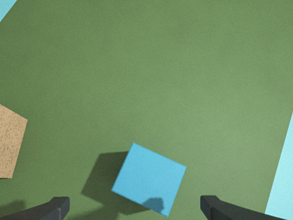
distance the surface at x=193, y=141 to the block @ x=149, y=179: 9.1 cm
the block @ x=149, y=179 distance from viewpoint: 18.3 cm
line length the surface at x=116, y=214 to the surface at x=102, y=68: 16.1 cm
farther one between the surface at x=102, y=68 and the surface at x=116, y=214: the surface at x=102, y=68
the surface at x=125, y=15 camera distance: 29.7 cm
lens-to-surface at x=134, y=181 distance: 18.2 cm
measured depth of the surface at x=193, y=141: 25.6 cm
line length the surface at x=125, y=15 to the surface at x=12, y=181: 23.3 cm
